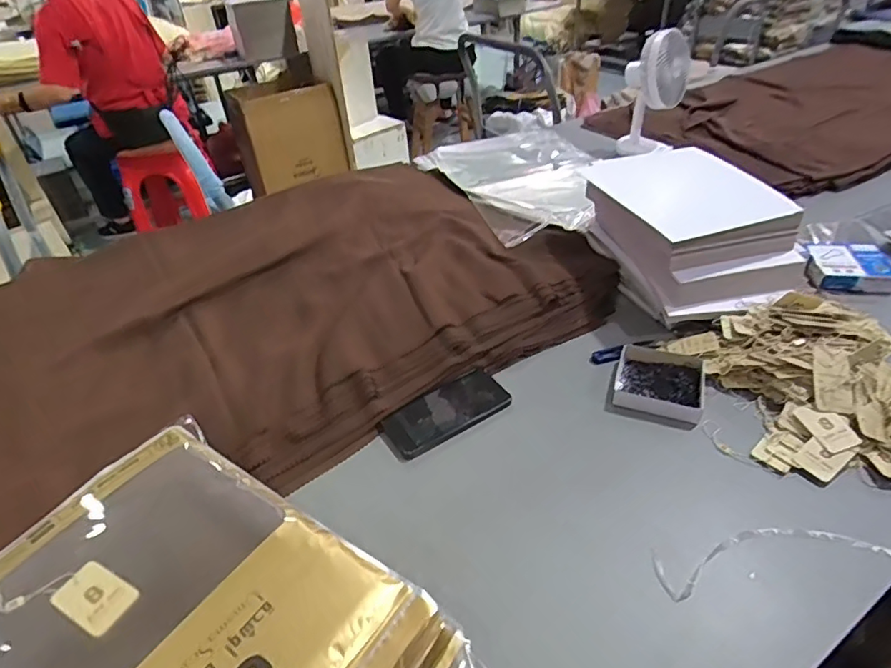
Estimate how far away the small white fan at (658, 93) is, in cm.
123.5
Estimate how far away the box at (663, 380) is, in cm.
72.4
